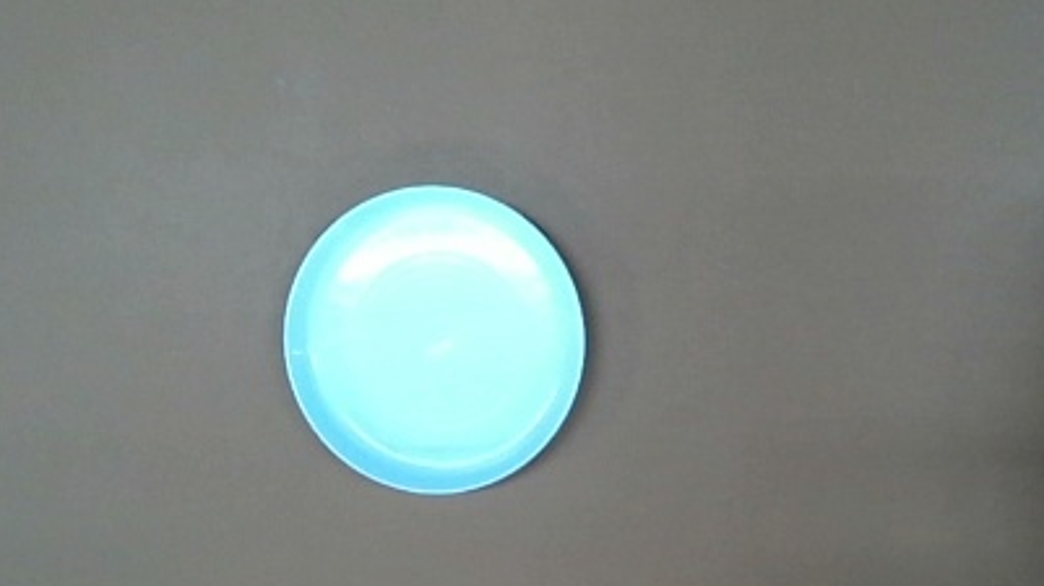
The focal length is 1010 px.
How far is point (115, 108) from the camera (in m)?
0.62
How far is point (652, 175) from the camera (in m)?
0.60
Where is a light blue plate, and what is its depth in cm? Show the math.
Pixel: (436, 316)
Edges: (434, 188), (434, 493)
Apparent span = 493 − 188 = 305 px
Physical span ≈ 18.4 cm
Distance from the camera = focal length × physical span / apparent span = 1010 × 18.4 / 305 = 60.9 cm
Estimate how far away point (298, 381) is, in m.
0.62
